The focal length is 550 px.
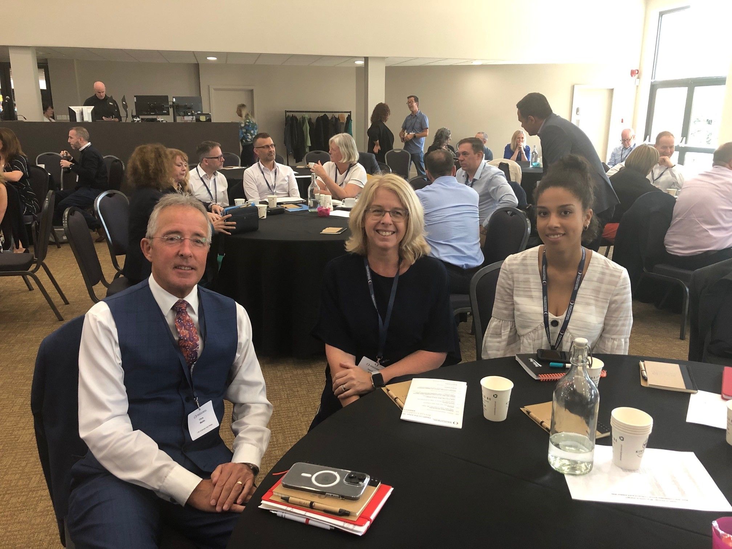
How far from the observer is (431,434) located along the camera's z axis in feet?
4.38

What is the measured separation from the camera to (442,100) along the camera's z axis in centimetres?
1346

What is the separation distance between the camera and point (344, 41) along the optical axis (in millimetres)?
9695

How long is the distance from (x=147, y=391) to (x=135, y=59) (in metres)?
11.8

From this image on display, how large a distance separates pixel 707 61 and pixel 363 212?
1056 centimetres

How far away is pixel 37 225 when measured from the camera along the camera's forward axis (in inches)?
232

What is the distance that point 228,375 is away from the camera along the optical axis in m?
1.73

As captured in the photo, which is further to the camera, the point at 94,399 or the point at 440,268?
the point at 440,268

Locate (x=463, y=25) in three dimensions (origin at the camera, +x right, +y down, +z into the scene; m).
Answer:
(1.79, -4.58, 10.17)

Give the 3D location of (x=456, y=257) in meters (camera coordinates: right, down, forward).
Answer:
(0.56, -0.11, 3.44)

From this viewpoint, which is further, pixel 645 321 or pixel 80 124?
pixel 80 124

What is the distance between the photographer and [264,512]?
107 cm

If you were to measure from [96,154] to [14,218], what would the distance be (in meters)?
2.20

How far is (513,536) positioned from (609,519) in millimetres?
200

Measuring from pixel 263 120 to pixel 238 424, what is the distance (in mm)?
12385

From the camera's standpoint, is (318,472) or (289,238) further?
(289,238)

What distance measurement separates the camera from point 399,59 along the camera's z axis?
10.8 metres

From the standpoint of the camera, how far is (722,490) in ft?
3.69

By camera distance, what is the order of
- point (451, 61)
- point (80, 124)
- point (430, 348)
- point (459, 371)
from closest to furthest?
point (459, 371), point (430, 348), point (80, 124), point (451, 61)

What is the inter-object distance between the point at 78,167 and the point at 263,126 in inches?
273

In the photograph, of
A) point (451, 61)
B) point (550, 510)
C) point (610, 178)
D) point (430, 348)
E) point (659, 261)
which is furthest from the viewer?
point (451, 61)

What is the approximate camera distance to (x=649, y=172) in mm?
5332

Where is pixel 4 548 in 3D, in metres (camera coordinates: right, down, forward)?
(-1.34, 1.01, 2.04)
